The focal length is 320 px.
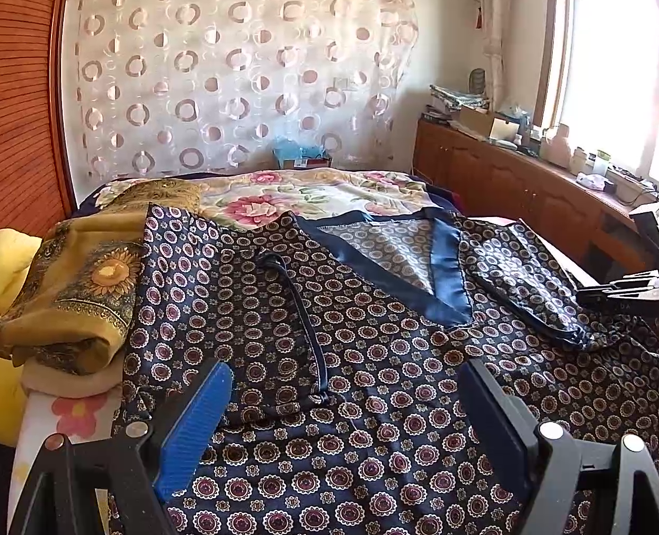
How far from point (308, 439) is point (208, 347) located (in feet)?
0.342

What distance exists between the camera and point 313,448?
0.565 ft

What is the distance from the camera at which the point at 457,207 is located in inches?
52.62

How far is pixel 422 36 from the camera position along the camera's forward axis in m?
1.752

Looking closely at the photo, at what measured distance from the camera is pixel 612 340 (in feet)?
0.760

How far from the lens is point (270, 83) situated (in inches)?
68.03

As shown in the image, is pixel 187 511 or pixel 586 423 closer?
pixel 187 511

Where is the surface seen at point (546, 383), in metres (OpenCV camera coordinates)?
(0.175, 0.093, 0.205)

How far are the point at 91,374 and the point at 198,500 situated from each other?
4.78 inches

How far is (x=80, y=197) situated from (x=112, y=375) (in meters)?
2.172

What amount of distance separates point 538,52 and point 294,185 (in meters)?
1.721

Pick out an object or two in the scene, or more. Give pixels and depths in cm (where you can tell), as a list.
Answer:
- plain blue band (448,268)
- bed (298,192): 124.4 cm
- navy patterned garment (362,399): 20.6 cm
- folded mustard scarf (83,294): 18.8 cm

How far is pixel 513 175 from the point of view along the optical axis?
55.36 inches

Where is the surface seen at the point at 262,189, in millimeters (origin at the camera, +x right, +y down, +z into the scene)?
(-267, -309, 1237)

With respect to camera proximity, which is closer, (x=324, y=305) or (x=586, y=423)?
(x=586, y=423)

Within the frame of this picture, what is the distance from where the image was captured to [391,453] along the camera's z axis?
0.556 ft

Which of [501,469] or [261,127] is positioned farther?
[261,127]

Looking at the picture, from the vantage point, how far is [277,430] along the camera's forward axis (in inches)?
7.06
